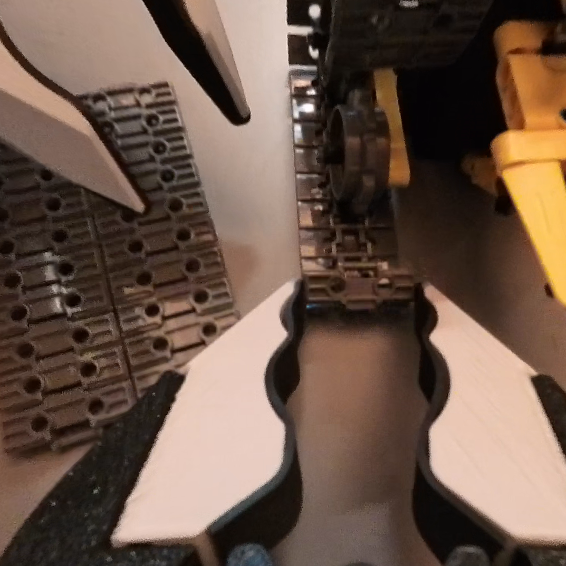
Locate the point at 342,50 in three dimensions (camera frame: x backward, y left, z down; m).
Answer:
(-0.120, -0.018, -0.061)

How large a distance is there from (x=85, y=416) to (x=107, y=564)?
3.60 inches

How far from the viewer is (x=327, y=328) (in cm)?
15.6

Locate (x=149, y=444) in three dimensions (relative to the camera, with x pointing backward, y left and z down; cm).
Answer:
(-8.1, 2.3, 3.0)

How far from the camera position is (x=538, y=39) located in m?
0.10

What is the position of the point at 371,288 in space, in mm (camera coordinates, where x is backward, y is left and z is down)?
(-144, -32, 3)

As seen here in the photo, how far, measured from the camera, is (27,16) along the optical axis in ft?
0.68

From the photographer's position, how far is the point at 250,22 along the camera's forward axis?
0.674 feet

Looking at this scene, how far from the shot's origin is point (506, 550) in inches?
2.11

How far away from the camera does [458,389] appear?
0.268 feet

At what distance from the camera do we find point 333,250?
0.16 meters

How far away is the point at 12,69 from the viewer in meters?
0.10

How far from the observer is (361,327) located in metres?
0.16
